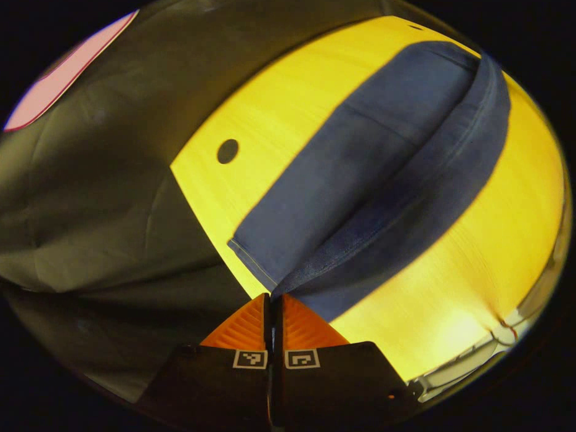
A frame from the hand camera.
I need to know: is the point at x=411, y=186 over 6.3 inches from the camera? Return a boolean. Answer: true
distance from camera to the point at x=278, y=268? Answer: about 10.5 inches
Which object lies further away from the lens, the point at x=296, y=345 or the point at x=387, y=175? Answer: the point at x=387, y=175
camera to the point at x=286, y=140 distance pls Answer: about 11.0 inches
I'd like the distance from the camera to the point at x=320, y=103. Answer: about 10.4 inches
Camera-to-point at x=166, y=106 range? Answer: about 9.2 inches
So how far is the point at x=320, y=103 from the point at x=411, y=186? Answer: about 7.8 inches
